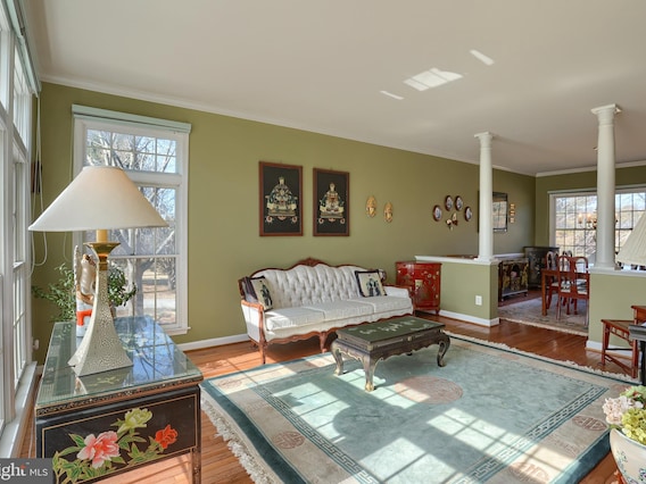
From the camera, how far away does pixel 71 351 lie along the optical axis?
6.05 ft

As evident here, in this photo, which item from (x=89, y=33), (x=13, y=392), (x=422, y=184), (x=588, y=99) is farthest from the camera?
(x=422, y=184)

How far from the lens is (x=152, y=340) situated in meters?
1.98

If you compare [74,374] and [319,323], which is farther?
[319,323]

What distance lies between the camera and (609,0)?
7.32ft

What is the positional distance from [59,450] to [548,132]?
19.9ft

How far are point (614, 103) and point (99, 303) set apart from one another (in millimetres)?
5099

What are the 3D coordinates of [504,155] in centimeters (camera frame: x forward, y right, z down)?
(674, 333, -159)

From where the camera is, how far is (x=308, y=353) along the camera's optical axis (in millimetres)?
4025

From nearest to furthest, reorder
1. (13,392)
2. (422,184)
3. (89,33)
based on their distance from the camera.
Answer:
(13,392) → (89,33) → (422,184)

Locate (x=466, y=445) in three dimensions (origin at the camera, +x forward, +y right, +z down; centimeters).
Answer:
(220, 86, 121)

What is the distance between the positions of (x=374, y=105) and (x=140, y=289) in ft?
10.6

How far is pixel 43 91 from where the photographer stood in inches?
138

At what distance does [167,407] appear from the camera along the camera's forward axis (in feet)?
4.93

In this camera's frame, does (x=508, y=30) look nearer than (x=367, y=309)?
Yes

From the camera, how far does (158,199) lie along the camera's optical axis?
160 inches

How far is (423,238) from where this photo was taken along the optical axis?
6484 mm

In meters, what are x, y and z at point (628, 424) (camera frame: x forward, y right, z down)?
(1.07, 0.90, 0.54)

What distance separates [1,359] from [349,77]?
3211 mm

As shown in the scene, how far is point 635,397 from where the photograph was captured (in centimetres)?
119

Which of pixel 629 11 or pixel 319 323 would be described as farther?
pixel 319 323

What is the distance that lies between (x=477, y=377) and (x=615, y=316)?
204cm

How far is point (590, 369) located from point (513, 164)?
522 centimetres
